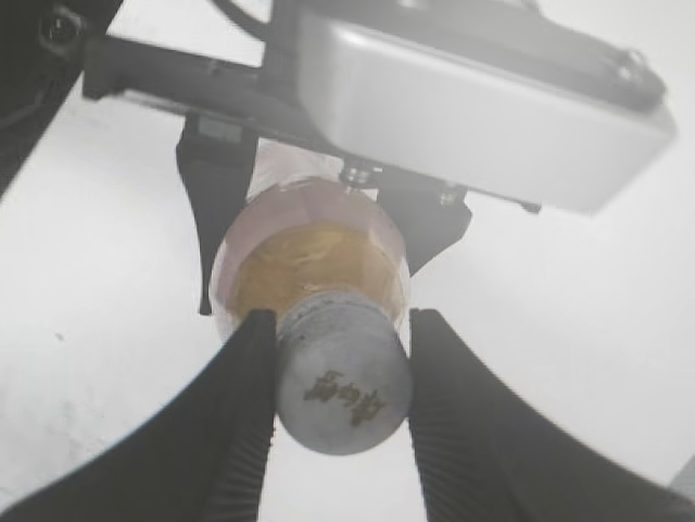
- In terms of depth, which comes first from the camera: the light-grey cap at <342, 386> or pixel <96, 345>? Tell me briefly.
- Closer: the light-grey cap at <342, 386>
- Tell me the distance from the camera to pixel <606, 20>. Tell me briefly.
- Somewhere near 34.3 centimeters.
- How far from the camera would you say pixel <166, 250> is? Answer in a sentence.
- Pixel <166, 250> sits about 31.2 centimeters away.
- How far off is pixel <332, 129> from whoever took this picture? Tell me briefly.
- Estimated at 9.7 centimeters.
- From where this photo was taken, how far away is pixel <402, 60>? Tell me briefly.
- Around 8.6 centimeters.
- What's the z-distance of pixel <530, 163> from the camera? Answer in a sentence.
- The camera is 10.0 centimeters from pixel <530, 163>.
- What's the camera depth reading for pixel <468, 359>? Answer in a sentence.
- It's about 9.5 centimeters away.
